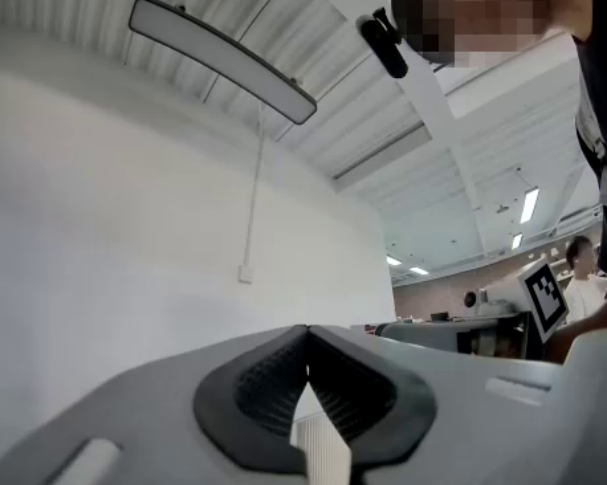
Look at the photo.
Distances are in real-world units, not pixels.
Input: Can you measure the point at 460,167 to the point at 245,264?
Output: approx. 2.65 meters
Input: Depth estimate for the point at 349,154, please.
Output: approx. 2.09 meters
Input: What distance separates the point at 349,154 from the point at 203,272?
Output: approx. 1.90 meters
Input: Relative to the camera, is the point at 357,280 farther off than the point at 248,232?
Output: yes
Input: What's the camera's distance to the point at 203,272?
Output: approx. 1.06 meters
